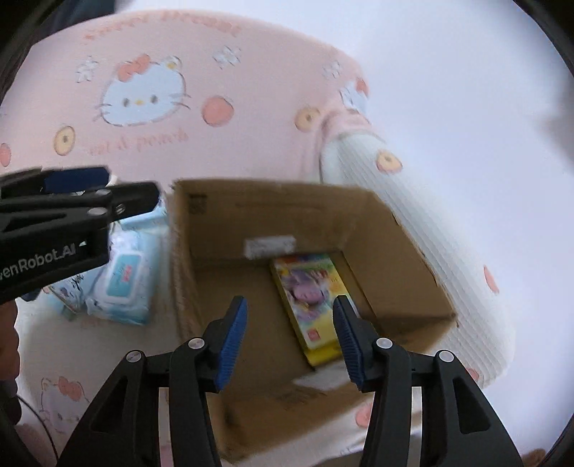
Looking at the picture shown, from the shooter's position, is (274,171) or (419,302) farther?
(274,171)

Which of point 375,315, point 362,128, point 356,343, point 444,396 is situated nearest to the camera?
point 444,396

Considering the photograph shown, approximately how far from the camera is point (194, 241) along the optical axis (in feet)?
0.875

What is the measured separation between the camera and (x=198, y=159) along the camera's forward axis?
16.30 inches

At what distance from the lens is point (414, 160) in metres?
0.305

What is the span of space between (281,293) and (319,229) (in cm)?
11.1

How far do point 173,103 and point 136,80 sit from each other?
0.110 meters

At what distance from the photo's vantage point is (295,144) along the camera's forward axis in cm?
46.8

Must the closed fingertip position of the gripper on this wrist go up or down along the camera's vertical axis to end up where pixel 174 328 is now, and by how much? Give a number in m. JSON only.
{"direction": "down", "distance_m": 0.083}

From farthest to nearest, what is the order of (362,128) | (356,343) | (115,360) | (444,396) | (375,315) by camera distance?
1. (362,128)
2. (375,315)
3. (115,360)
4. (356,343)
5. (444,396)

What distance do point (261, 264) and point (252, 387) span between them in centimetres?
17.8

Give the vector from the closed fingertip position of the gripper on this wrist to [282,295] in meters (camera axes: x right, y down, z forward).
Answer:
(-0.007, 0.040, 0.175)

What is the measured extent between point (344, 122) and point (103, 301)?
0.559 m

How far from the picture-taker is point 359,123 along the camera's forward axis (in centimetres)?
39.3

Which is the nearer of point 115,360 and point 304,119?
point 115,360

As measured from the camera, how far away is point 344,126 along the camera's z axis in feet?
1.415

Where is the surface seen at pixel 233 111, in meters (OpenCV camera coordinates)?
(-0.114, -0.272, 0.397)

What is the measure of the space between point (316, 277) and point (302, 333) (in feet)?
0.301

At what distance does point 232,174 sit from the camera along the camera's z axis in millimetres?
452

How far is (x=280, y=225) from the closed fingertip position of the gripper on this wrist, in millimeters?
180

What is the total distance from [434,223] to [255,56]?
47.1 cm

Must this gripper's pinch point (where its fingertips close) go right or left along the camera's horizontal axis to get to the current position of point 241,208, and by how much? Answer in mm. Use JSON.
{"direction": "left", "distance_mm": 56}

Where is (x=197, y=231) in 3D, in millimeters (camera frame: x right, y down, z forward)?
(-112, -12, 258)

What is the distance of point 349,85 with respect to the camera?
39.7 centimetres

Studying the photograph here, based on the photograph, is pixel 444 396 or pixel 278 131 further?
pixel 278 131

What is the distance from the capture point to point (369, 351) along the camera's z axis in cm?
7.5

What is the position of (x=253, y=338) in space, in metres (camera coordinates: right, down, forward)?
(-0.044, 0.126, 0.265)
